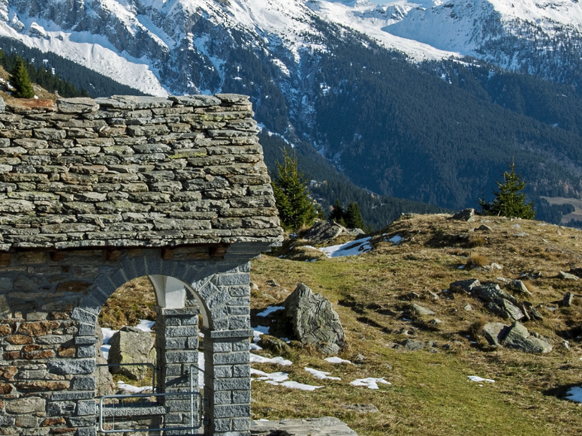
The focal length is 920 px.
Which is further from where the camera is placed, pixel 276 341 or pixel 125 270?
pixel 276 341

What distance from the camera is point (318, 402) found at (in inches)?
919

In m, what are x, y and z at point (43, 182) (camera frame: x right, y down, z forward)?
(-3.88, -0.55, 14.09)

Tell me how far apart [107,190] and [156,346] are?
5.57 m

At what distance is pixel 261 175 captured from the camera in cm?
1528

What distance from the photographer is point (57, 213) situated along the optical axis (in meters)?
13.8

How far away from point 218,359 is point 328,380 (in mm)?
11227

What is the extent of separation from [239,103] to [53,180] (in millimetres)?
3678

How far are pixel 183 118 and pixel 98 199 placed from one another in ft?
7.64

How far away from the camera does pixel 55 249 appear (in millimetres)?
13746

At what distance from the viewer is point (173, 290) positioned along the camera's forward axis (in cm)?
1775

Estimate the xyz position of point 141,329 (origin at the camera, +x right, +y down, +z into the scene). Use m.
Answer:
(-4.34, 3.23, 26.42)

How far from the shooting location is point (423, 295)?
37222mm

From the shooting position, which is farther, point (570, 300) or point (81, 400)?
point (570, 300)

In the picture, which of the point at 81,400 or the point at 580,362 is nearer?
the point at 81,400

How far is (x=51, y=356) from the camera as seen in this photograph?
1395 centimetres

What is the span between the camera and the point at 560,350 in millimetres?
32665

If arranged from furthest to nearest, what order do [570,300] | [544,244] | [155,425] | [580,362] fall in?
[544,244], [570,300], [580,362], [155,425]

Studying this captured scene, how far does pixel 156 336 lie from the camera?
62.2 ft

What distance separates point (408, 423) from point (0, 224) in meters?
12.7

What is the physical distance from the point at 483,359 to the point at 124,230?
64.0 feet

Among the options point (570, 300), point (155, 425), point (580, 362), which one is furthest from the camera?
point (570, 300)

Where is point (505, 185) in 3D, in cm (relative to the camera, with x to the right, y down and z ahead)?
(1456, -226, 6495)
